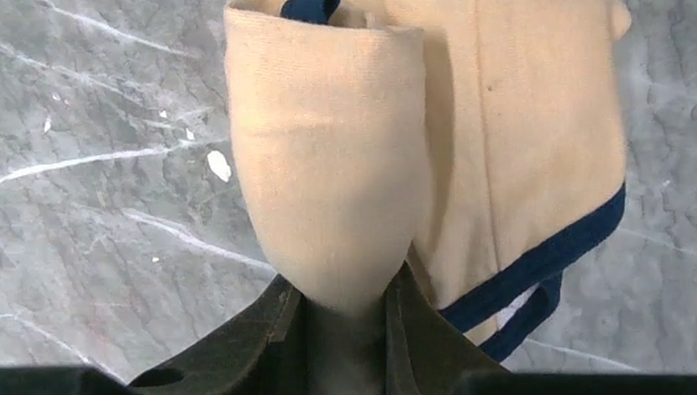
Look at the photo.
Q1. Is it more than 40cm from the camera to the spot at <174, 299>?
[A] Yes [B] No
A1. [B] No

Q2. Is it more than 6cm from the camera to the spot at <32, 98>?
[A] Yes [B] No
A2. [A] Yes

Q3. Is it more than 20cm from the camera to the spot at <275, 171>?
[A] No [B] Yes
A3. [A] No

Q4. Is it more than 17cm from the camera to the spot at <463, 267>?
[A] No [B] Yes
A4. [A] No

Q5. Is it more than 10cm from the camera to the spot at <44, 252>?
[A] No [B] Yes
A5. [B] Yes

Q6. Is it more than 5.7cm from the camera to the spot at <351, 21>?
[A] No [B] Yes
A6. [B] Yes

